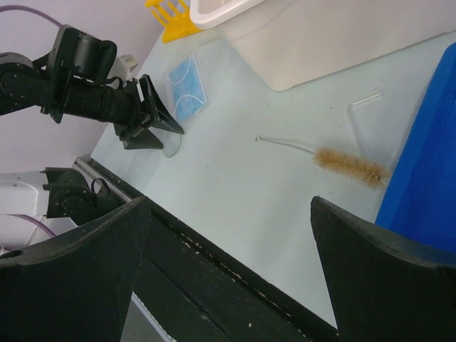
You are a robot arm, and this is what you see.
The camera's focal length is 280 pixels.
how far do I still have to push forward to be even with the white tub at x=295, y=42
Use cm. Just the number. 26.6
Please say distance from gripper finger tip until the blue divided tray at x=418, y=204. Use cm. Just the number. 23.4
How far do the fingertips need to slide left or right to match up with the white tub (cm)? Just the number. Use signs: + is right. 8.2
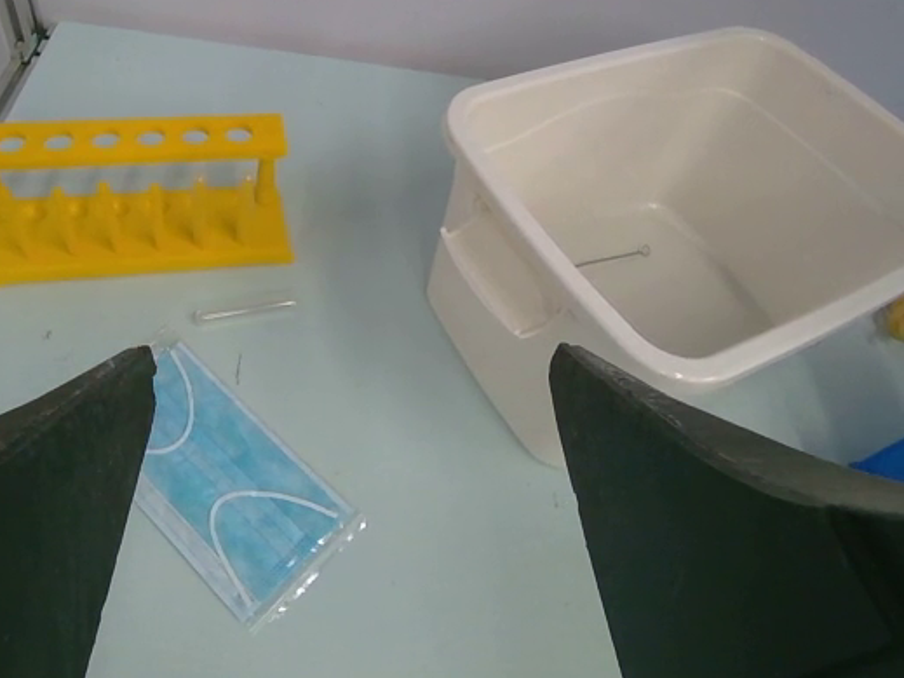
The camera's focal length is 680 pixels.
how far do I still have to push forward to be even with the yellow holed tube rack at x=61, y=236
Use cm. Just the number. 28.1
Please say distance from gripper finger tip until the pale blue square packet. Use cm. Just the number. 31.9
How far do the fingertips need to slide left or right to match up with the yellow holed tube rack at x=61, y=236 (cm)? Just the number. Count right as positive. -22.6
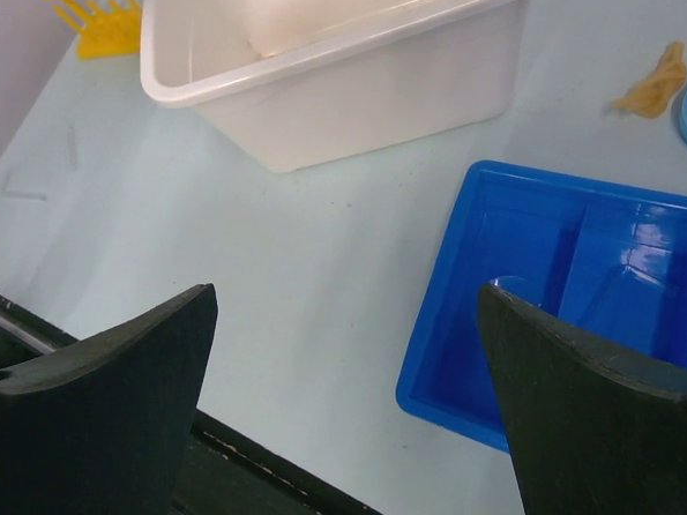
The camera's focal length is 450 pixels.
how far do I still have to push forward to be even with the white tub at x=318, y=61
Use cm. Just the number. 22.1
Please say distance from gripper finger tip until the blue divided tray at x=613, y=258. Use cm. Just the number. 31.3
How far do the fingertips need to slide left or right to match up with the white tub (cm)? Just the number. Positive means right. -2.0
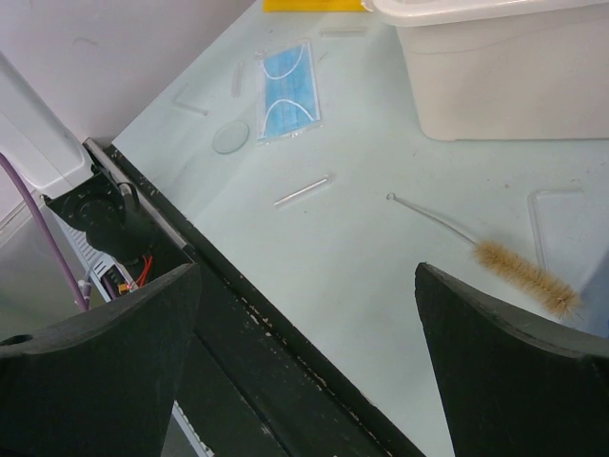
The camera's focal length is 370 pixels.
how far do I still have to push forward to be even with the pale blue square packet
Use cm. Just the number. 40.4
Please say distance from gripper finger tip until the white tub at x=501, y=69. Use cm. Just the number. 27.5
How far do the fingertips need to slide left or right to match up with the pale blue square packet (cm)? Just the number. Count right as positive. -2.8
